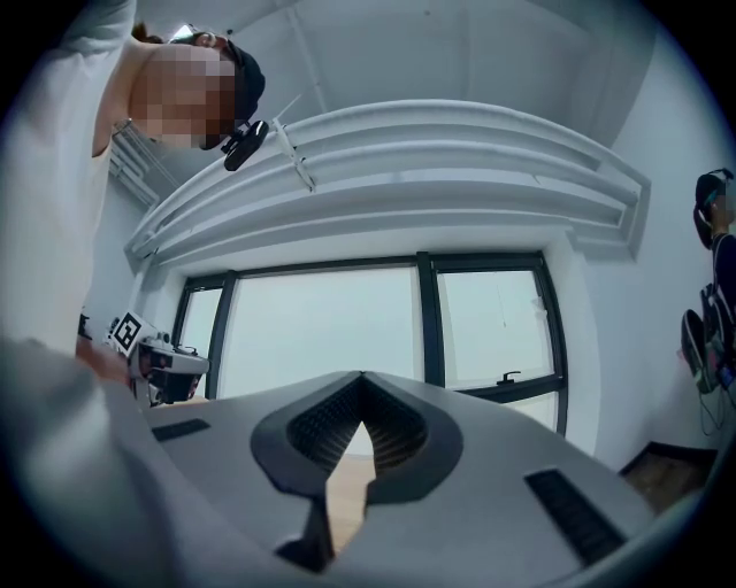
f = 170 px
1. How far is the spot at (434, 144) from where the picture was taken?
63.0 cm.
2. Guess how far the spot at (320, 208) is from the lens.
105.0 cm.
3. What's the distance to the spot at (423, 160) from the camera position?
69.4 cm.
